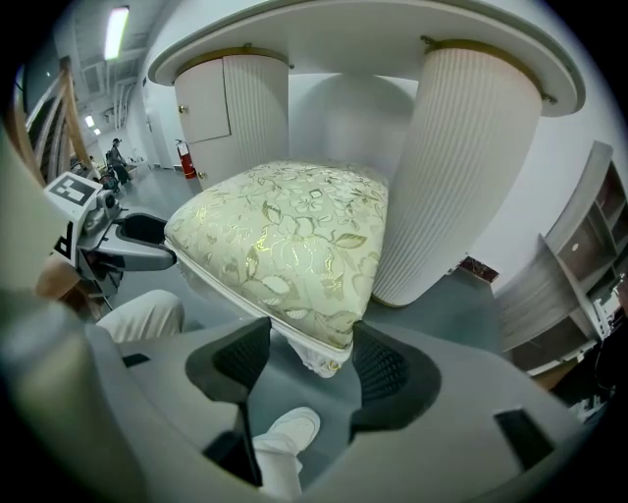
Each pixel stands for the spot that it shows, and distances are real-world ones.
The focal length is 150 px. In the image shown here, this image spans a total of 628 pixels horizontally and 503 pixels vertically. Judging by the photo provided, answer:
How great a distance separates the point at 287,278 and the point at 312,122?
0.83 m

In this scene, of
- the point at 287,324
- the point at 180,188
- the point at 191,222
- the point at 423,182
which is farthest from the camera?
the point at 180,188

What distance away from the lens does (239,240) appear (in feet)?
0.39

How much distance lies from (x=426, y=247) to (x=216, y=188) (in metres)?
0.43

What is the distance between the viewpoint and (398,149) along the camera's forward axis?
0.52m

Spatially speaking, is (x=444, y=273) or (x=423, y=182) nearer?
(x=423, y=182)

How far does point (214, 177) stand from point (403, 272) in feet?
2.19

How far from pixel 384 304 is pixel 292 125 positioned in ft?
3.21

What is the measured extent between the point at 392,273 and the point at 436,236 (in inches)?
6.98

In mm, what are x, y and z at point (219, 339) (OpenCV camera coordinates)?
(-43, 42, 56)

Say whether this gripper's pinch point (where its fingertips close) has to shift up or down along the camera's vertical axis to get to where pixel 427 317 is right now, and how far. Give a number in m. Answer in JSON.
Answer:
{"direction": "down", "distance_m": 0.234}

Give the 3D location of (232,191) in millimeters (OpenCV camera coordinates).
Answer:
(-91, -66, 151)

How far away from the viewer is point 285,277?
0.11 metres

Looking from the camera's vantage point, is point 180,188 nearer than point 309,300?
No

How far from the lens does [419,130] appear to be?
0.22m

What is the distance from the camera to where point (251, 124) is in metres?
0.34

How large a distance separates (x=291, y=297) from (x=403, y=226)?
0.34 m

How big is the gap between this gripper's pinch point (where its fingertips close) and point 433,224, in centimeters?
32.9

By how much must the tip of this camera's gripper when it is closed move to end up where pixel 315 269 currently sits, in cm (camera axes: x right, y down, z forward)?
(0.9, -3.8, 0.0)

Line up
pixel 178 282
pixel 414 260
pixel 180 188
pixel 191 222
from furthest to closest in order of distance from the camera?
pixel 180 188 > pixel 178 282 > pixel 414 260 > pixel 191 222

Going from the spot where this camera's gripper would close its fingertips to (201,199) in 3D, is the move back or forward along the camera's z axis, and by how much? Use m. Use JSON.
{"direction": "forward", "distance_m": 0.070}

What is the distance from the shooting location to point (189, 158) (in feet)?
4.16

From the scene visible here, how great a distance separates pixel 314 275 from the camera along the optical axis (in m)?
0.10

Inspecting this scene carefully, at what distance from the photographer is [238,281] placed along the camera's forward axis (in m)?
0.11

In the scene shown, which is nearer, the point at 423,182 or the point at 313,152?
the point at 423,182

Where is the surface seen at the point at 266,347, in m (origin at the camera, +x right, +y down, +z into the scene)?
(-0.030, 0.065, 0.085)

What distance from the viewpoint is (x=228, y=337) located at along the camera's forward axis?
60 mm
